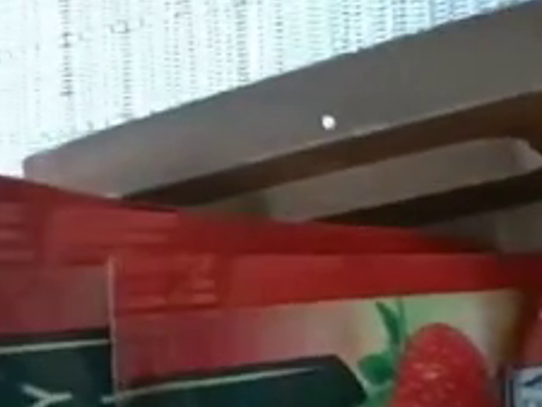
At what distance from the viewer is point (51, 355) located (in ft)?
0.252

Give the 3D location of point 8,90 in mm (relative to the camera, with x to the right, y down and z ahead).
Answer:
(-56, -24, 196)

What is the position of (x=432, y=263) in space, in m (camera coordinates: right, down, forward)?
(0.020, 0.007, 0.094)

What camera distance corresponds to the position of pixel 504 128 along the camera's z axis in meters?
0.077

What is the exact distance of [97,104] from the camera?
0.182 m

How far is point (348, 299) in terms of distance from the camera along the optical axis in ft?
0.291

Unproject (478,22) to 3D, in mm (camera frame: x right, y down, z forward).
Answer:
(19, -16, 70)

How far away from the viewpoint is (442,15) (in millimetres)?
141

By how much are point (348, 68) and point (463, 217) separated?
0.049m

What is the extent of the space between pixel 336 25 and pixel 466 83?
0.085 meters

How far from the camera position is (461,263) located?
9.6 centimetres

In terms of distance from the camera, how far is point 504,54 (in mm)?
69

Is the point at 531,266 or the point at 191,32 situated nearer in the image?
the point at 531,266

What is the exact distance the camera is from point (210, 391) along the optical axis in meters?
0.081

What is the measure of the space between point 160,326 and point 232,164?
0.018 m

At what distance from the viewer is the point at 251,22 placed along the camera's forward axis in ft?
0.535

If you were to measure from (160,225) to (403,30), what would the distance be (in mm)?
79
